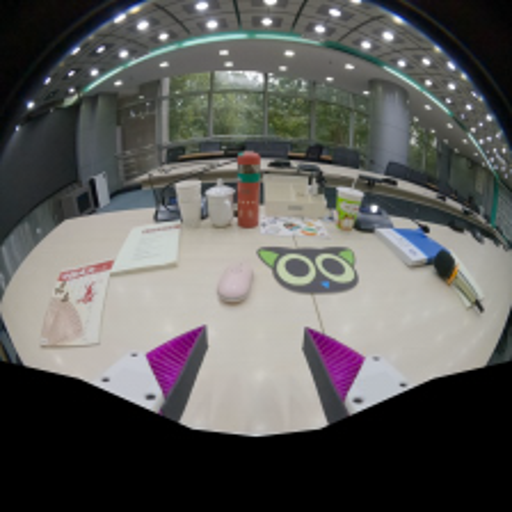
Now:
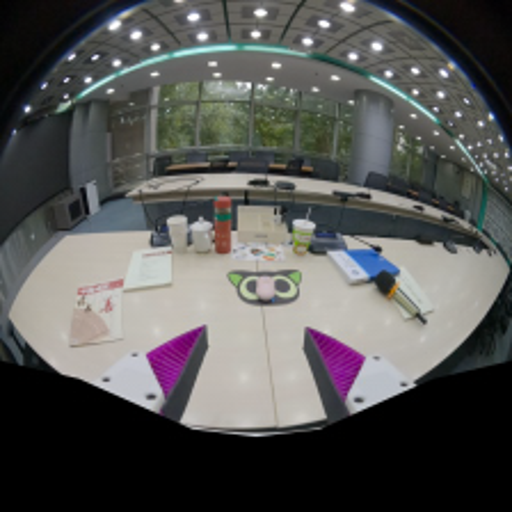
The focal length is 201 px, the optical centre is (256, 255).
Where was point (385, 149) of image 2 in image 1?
[403, 139]
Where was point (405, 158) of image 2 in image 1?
[419, 153]
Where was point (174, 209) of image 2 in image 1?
hidden
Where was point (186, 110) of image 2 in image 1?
[198, 104]
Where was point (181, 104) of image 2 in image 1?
[193, 95]
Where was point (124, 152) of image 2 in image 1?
[135, 145]
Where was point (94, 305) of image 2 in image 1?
[73, 293]
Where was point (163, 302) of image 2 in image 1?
[162, 290]
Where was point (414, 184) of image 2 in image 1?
[430, 177]
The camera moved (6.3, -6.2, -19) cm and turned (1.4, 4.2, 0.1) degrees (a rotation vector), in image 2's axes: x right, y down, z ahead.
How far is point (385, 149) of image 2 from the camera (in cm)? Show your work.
Match in image 1: (403, 139)
Lens distortion: too large to triangulate
Depth by eye ~ 308.3 cm
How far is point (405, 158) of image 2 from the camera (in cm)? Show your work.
Match in image 1: (419, 153)
Lens distortion: too large to triangulate
Depth by eye ~ 491.2 cm
